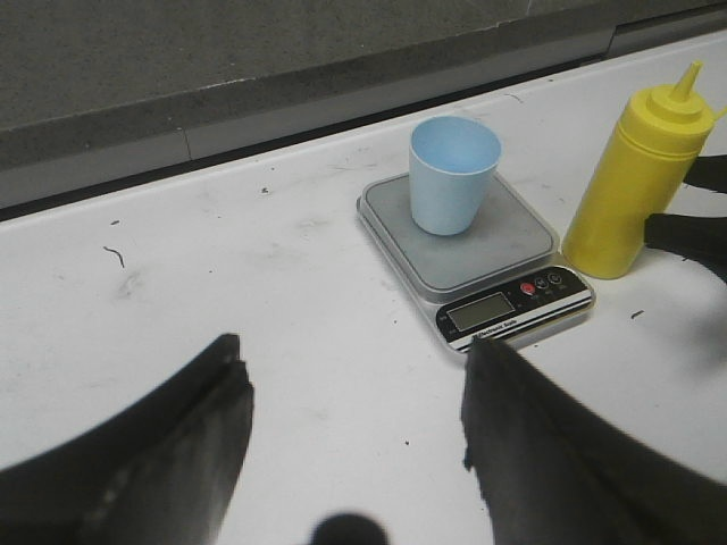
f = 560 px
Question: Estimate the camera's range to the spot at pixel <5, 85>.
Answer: 52.1cm, roughly.

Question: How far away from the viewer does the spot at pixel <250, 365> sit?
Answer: 44.1cm, roughly.

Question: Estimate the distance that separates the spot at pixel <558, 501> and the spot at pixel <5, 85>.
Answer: Somewhere around 60.0cm.

